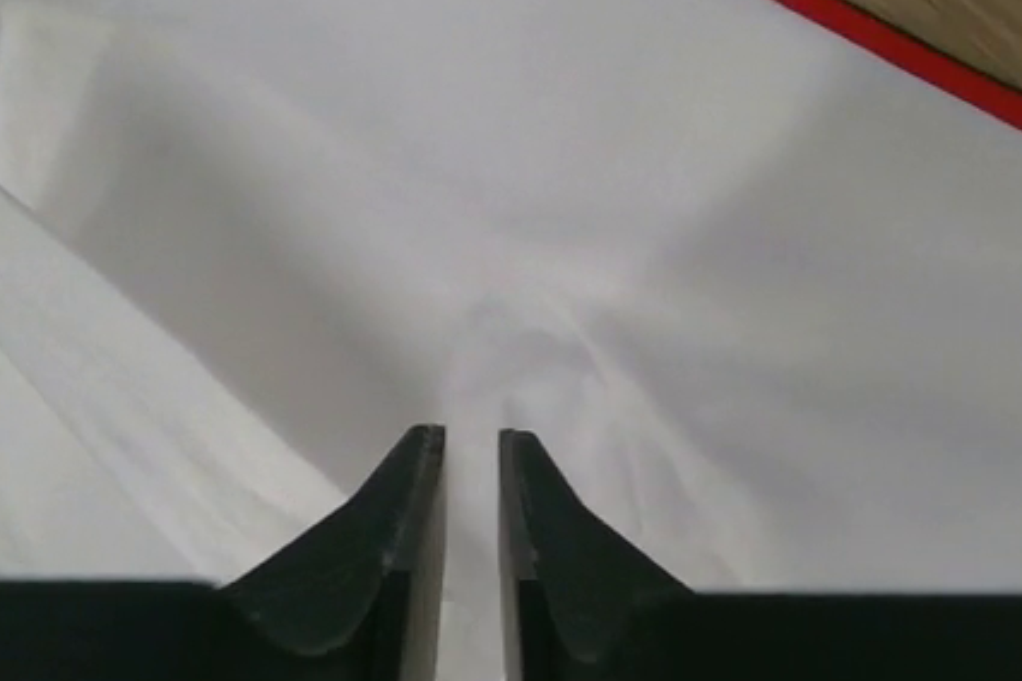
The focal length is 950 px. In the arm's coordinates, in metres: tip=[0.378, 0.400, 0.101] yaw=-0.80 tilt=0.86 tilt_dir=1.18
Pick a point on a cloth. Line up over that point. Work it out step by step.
Cloth: at (371, 140)
Going straight down, the gripper lands at: (608, 380)
Error right in the image: about -0.061 m
Error up in the image: about 0.056 m
Image right, in the arm's axes = (cos(yaw), sin(yaw)) = (cos(-0.80), sin(-0.80)) = (0.697, -0.717)
Image up, in the arm's axes = (-sin(yaw), cos(yaw)) = (0.717, 0.697)
Move = error right * image right + error up * image up = -0.061 * (0.697, -0.717) + 0.056 * (0.717, 0.697) = (-0.002, 0.083) m
Goal = tip + move = (0.378, 0.400) + (-0.002, 0.083) = (0.376, 0.483) m
Length of the move = sqrt((-0.002)^2 + 0.083^2) = 0.083 m
Lined up before the move (within 0.02 m)? 0.083 >= 0.02, so no
